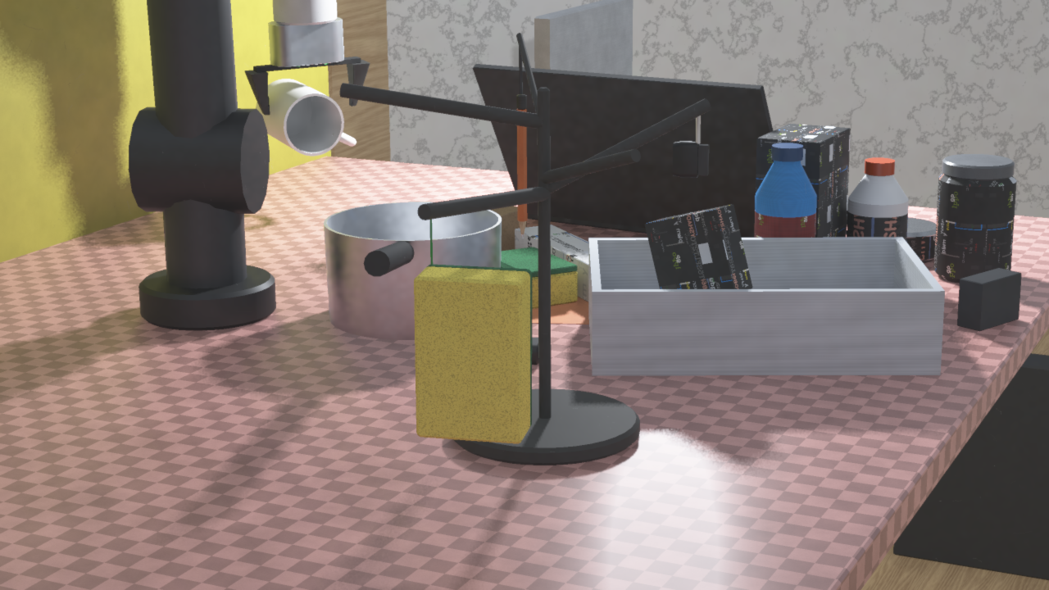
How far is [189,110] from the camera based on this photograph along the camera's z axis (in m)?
1.695

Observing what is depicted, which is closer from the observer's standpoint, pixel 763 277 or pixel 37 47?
pixel 763 277

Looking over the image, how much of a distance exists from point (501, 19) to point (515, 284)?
3330 millimetres

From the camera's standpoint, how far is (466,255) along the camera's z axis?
169.0 cm

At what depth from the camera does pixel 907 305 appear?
156.1 centimetres

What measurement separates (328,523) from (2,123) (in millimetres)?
896

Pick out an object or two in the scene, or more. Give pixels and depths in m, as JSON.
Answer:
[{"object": "sponge", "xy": [473, 353], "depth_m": 1.234}, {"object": "pencil", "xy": [521, 162], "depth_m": 1.542}]

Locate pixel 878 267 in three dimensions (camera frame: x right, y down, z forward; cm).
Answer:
(33.9, -2.6, 175.1)

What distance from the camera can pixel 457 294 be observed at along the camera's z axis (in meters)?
1.226

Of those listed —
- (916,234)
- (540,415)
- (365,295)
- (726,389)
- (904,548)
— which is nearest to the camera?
(540,415)

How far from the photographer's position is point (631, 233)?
210.4 centimetres

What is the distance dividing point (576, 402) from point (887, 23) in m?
3.586

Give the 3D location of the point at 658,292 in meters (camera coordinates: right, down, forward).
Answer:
(0.114, -0.002, 1.563)

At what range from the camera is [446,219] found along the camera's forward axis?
1.826m

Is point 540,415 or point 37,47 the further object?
point 37,47

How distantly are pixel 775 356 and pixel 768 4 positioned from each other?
10.701 feet

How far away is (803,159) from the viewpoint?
5.875ft

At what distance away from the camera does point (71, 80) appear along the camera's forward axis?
2.069 metres
